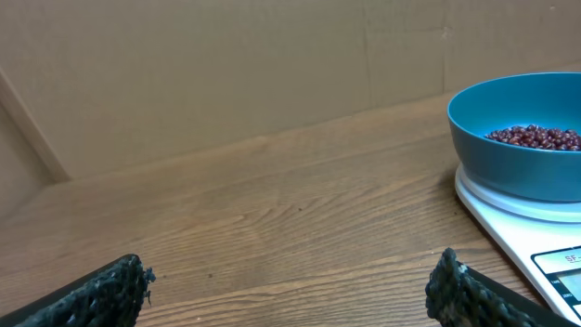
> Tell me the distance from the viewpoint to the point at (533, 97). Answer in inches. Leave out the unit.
13.0
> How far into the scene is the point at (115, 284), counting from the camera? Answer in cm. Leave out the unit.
8.1
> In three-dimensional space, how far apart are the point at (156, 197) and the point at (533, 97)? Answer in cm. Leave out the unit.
53.5
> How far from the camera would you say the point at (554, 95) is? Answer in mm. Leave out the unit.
320
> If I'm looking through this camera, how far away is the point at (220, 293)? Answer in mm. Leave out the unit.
300
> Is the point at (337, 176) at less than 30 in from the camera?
Yes
